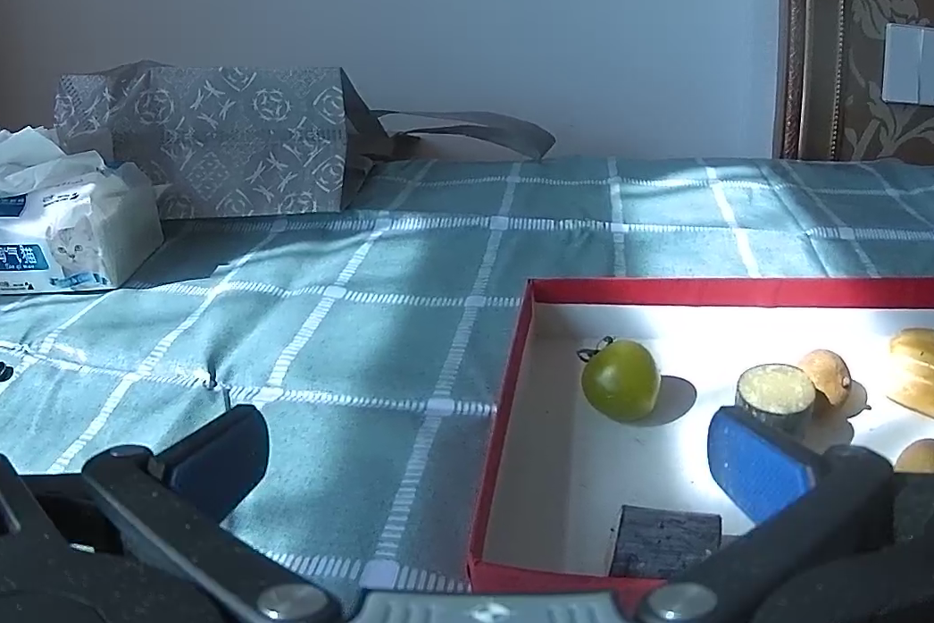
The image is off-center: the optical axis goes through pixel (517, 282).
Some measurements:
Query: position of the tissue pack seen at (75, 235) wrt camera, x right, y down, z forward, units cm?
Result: -29.0, -0.9, 40.3
